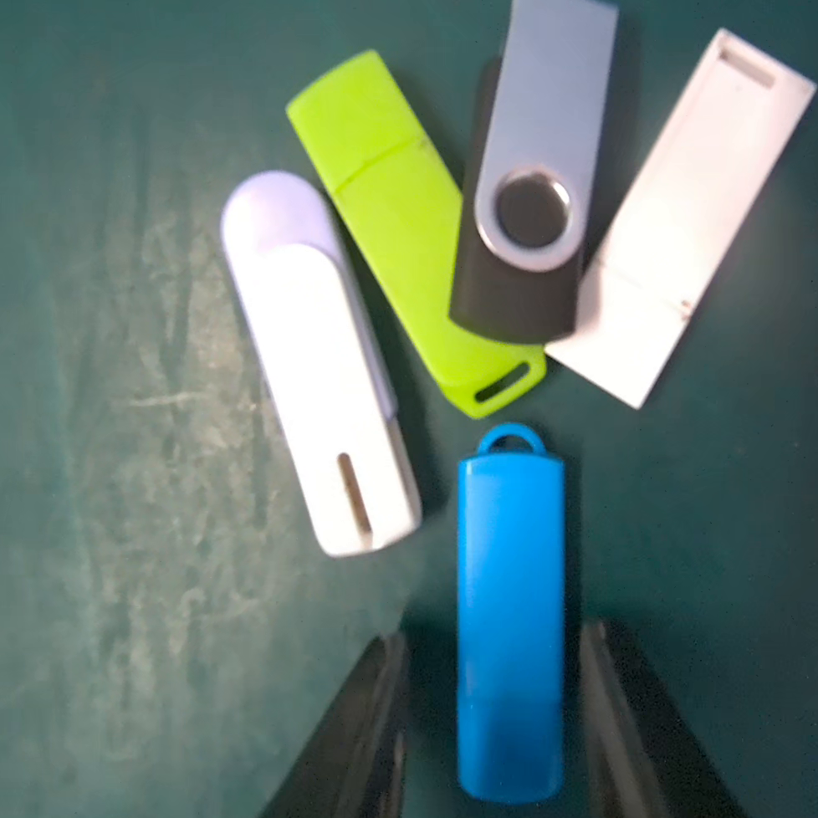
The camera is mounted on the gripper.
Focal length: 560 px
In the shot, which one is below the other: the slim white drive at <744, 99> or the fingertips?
The fingertips
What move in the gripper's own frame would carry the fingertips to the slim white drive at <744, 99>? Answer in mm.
Right 42 mm, up 82 mm and forward 36 mm
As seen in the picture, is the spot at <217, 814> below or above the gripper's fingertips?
Below
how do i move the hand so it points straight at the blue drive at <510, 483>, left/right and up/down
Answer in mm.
Right 5 mm and up 32 mm
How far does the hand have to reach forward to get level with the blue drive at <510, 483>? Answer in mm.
Approximately 9 mm
